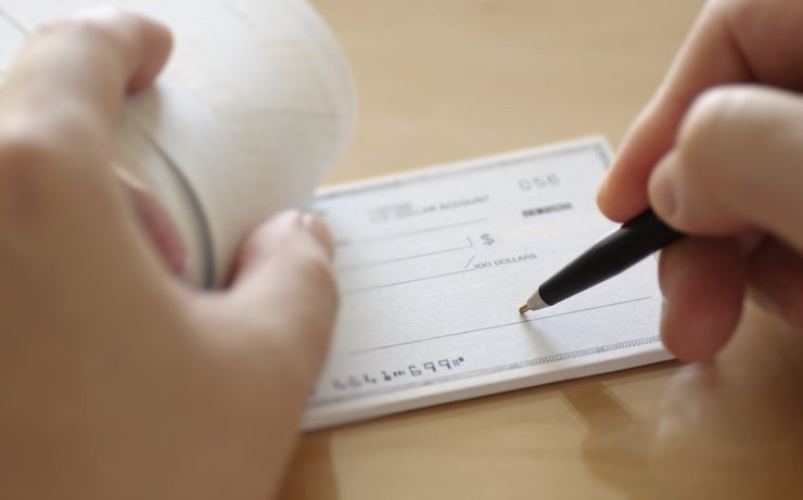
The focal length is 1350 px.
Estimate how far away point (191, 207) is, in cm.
30.5
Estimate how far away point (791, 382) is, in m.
0.34
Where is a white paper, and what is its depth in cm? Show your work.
Pixel: (474, 284)
Edges: (338, 323), (650, 258)
Size in the image = sqrt((650 - 338)^2 + (323 - 258)^2) = 319 px
Actual size ≈ 8.6 cm
Depth = focal length * actual size / size in the image = 1350 * 8.6 / 319 = 36.4 cm
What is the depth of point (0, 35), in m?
0.32
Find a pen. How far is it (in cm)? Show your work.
Pixel: (603, 259)
Edges: (519, 311), (664, 225)
Size in the image = sqrt((664 - 519)^2 + (311 - 225)^2) = 169 px
Actual size ≈ 4.2 cm
Depth = focal length * actual size / size in the image = 1350 * 4.2 / 169 = 33.6 cm
